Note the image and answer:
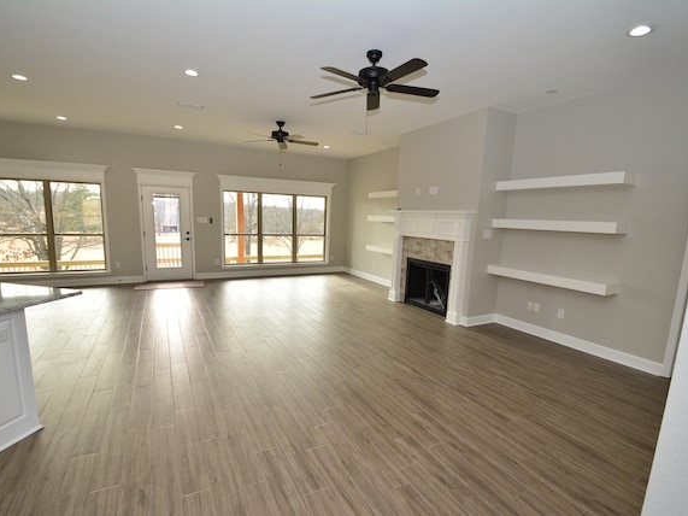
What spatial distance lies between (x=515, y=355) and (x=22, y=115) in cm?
805

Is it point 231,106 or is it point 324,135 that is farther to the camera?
point 324,135

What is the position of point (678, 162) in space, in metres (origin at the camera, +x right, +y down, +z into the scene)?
(3.22, -0.92, 3.20)

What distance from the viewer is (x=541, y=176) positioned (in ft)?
14.0

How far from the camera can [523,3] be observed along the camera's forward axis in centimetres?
224

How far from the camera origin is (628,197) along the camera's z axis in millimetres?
3529

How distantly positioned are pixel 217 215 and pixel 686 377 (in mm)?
7764

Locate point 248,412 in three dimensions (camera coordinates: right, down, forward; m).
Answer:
(-0.74, 1.20, 2.56)

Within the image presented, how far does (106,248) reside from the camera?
6.64 metres

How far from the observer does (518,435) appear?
94.5 inches

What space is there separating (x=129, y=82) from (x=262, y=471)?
4293 mm

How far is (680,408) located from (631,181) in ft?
11.8

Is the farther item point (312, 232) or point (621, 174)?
point (312, 232)

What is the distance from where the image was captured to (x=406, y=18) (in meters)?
2.47

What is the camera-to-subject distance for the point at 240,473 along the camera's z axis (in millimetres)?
1970

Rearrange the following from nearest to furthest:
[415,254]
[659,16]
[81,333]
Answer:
1. [659,16]
2. [81,333]
3. [415,254]

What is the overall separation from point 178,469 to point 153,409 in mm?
766

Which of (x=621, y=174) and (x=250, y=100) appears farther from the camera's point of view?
(x=250, y=100)

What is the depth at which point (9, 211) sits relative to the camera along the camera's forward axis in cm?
599

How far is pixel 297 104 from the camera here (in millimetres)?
4463

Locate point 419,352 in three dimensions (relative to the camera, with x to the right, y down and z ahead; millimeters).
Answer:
(863, 1077, 3780)

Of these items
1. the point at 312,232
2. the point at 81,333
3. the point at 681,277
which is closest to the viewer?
the point at 681,277

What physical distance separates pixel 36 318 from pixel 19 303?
10.8ft
